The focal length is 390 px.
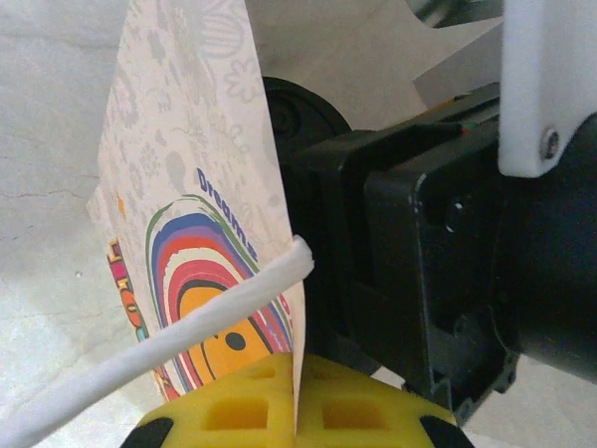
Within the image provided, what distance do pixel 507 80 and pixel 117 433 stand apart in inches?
11.99

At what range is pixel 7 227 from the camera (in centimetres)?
25.1

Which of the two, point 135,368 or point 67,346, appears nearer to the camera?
point 135,368

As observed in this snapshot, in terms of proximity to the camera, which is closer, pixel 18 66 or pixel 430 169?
pixel 430 169

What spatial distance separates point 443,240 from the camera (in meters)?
0.063

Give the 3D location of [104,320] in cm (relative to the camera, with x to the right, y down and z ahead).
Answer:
(-13.7, 6.8, 27.2)

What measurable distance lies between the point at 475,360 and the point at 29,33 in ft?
1.150

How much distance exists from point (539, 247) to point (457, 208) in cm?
1.9

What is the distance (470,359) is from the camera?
7.8 cm

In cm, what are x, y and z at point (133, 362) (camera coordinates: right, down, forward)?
(-2.6, 2.2, 6.1)

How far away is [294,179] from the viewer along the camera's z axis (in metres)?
0.080

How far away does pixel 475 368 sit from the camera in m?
0.081

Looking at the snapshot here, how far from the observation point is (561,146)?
71 mm

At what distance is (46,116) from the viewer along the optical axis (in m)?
0.277

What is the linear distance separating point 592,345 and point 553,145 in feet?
0.114

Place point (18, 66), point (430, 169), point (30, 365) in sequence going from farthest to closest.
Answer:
1. point (18, 66)
2. point (30, 365)
3. point (430, 169)

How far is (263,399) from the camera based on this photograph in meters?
0.069

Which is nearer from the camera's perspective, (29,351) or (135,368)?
(135,368)

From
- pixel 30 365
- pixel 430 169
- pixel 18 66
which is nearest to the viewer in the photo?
pixel 430 169

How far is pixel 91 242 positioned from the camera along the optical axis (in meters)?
0.277

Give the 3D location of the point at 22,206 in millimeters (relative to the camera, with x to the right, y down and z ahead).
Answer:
(-187, -12, 258)

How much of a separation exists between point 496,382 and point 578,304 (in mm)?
33

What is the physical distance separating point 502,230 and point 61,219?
284 millimetres
